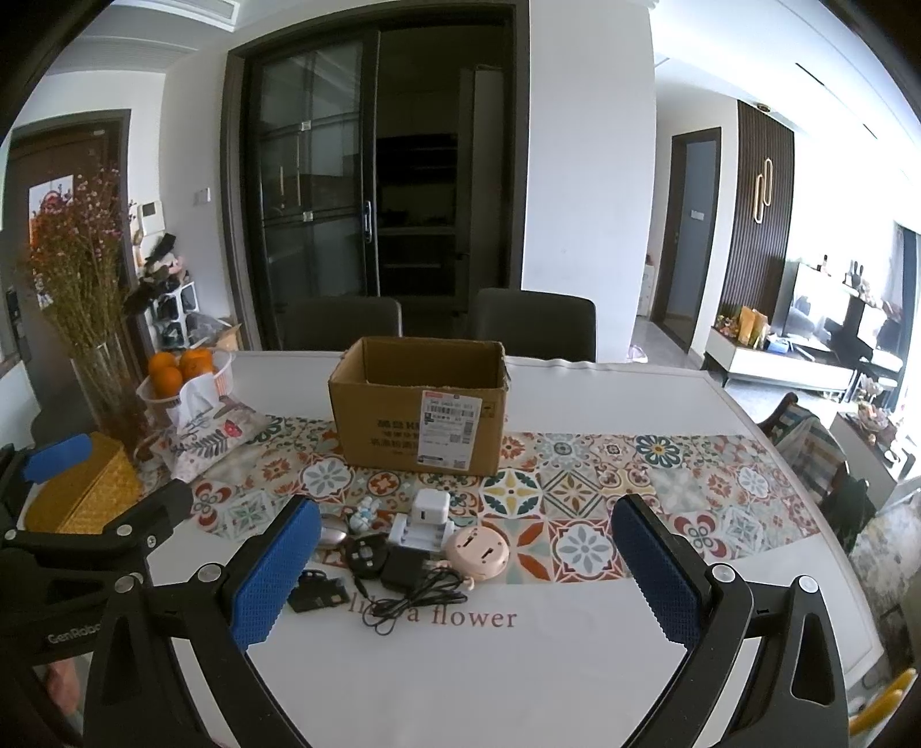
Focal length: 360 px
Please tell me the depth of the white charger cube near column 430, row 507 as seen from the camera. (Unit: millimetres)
418 mm
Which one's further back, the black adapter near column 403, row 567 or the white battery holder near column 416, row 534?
the white battery holder
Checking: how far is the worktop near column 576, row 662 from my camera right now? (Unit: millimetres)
276 mm
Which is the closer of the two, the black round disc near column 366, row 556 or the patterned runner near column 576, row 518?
the black round disc
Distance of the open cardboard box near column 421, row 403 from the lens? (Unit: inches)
17.5 in
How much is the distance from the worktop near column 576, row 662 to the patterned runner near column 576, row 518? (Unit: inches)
8.1 in
